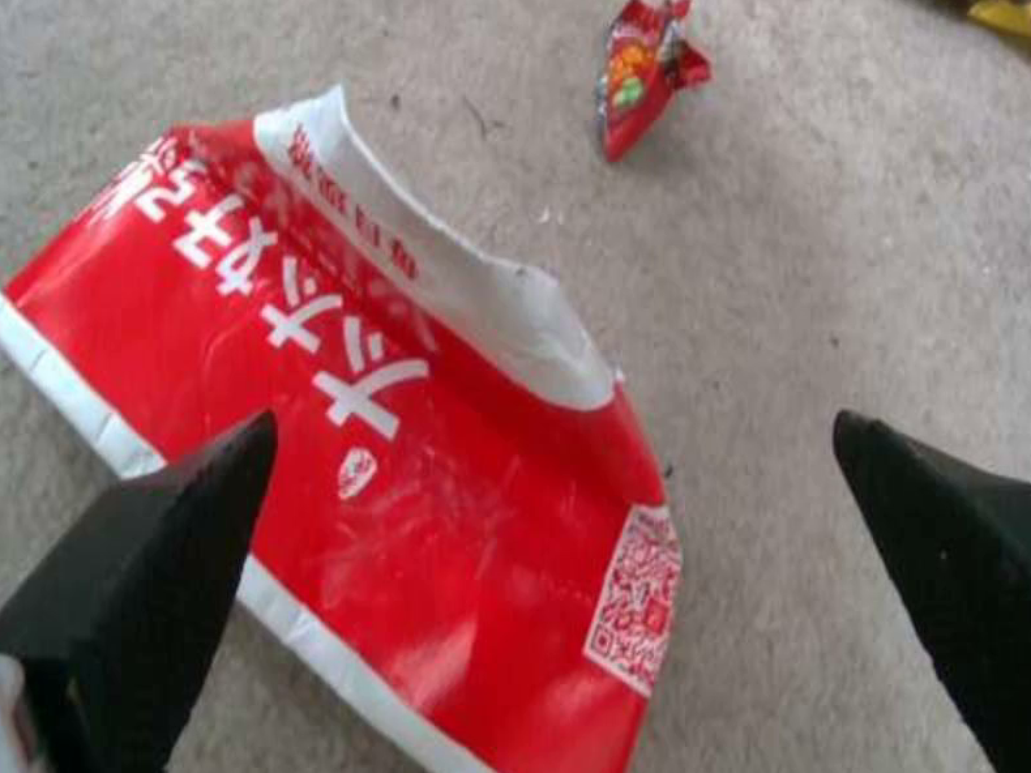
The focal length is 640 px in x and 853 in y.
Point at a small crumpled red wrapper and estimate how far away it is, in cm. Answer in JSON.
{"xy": [642, 75], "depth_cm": 24.9}
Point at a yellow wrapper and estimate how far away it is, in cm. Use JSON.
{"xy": [1019, 0], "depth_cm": 37.1}
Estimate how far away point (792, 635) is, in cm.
19.1
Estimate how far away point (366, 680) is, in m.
0.131
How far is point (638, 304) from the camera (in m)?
0.224
